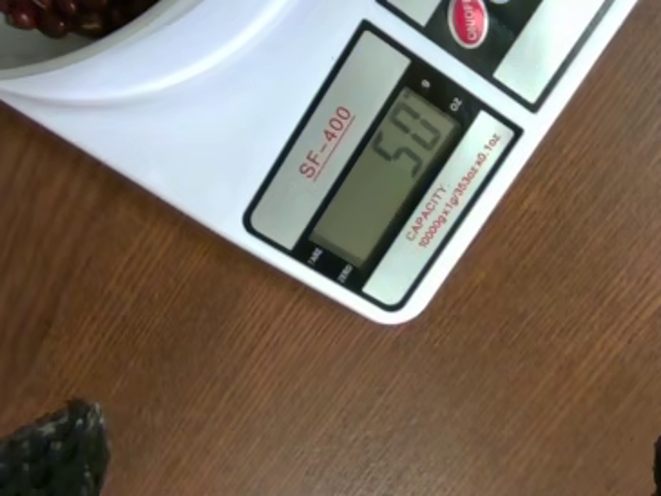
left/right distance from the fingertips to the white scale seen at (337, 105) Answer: 15 millimeters to the left
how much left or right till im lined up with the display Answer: 2 millimeters to the right
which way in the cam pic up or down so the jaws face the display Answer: up
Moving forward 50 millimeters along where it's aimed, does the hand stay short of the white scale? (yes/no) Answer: yes
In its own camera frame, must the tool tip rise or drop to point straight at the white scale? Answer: up
